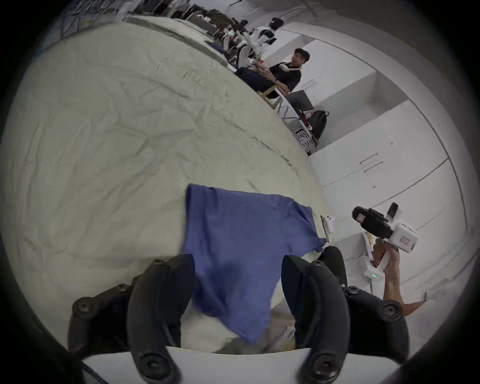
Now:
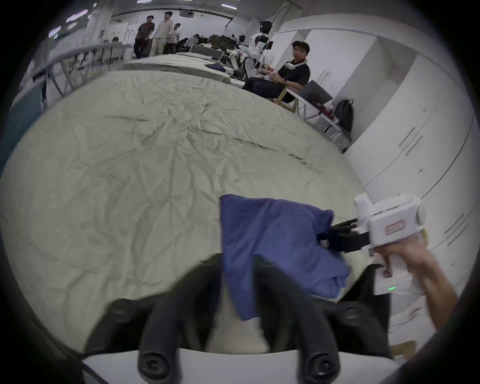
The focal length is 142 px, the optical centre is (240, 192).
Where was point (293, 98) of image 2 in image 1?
[277, 96]
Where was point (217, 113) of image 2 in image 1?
[234, 107]
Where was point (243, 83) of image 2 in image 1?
[235, 69]
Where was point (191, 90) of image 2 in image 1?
[208, 73]
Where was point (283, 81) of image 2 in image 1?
[274, 80]
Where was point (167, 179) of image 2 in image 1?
[222, 168]
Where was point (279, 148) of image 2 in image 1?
[274, 149]
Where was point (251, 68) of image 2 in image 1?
[245, 56]
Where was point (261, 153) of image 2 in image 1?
[266, 153]
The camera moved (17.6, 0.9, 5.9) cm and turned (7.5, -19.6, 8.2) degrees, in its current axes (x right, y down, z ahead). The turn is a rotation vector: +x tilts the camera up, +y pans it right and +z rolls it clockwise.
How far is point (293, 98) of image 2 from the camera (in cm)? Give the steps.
Same point in image 1: (277, 96)
Lens distortion: too large to triangulate
Estimated depth ≈ 140.8 cm
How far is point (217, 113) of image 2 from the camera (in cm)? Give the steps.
Same point in image 1: (234, 107)
Lens distortion: too large to triangulate
Estimated depth ≈ 42.2 cm
